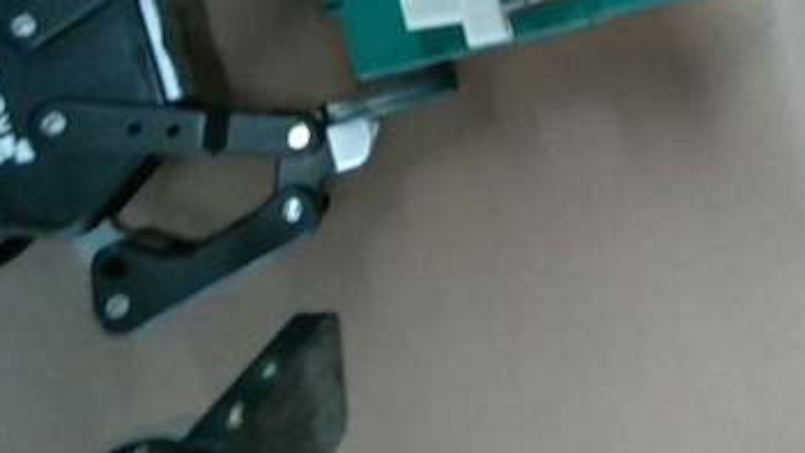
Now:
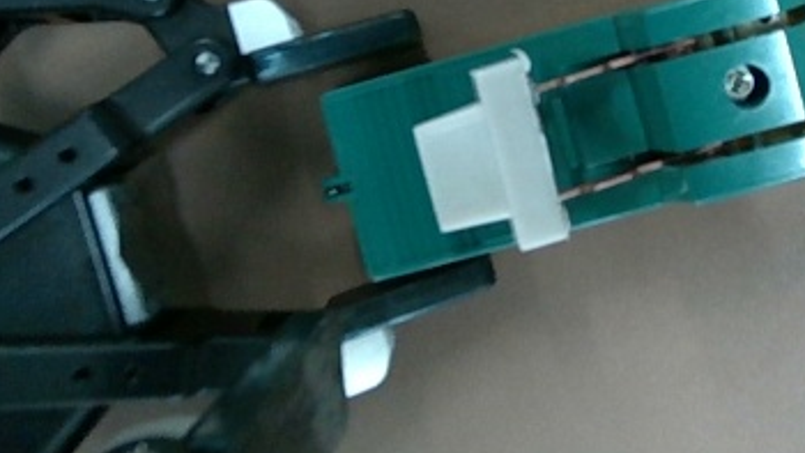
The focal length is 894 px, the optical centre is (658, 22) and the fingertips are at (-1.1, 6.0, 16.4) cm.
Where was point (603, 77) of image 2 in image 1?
out of view
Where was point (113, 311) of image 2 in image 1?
[157, 86]
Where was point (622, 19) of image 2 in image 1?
out of view
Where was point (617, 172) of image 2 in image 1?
out of view
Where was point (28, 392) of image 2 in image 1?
[96, 138]
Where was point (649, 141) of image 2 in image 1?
out of view
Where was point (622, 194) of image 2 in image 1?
[554, 9]
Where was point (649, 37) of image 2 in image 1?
out of view
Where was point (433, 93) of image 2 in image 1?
out of view
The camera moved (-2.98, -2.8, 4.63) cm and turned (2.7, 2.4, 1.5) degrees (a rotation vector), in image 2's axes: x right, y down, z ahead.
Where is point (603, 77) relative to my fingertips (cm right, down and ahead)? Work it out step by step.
Match in image 1: out of view, so can't triangulate
Estimated depth ≈ 19.2 cm
Right of the camera = (x - centre x) * depth / focal length = (603 - 658) * 19.2 / 894 = -1.2 cm
Down from the camera = (y - centre y) * depth / focal length = (77 - 22) * 19.2 / 894 = 1.2 cm
Offset = (right, down, depth) - fingertips = (-1.2, 1.2, 19.2) - (-1.1, 6.0, 16.4) = (-0.1, -4.8, 2.8) cm
Would the fingertips close on that exact spot? no
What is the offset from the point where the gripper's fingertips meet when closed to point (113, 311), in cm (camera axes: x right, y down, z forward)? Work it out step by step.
Match in image 1: (157, 86)
Lens distortion: small
With the camera's turn undone = (157, 86) rotated by (-2.7, -2.4, -1.5) degrees = (106, 145)
Disparity in y = 145 - 311 = -166 px
Pixels from centre = 145 - 22 = 123 px
Depth = (focal length * move down - pixels from centre * move ahead) / disparity = (894 * (-2.8) - 123 * 4.63) / (-166) = (-2503.2 - 569.49) / (-166) = -3072.69 / (-166) = 18.5 cm
Right of the camera ≈ -11.4 cm
Down from the camera ≈ 6.1 cm
Offset = (right, down, depth) - fingertips = (-11.4, 6.1, 18.5) - (-1.1, 6.0, 16.4) = (-10.3, 0.1, 2.1) cm
Would the fingertips close on that exact spot? no
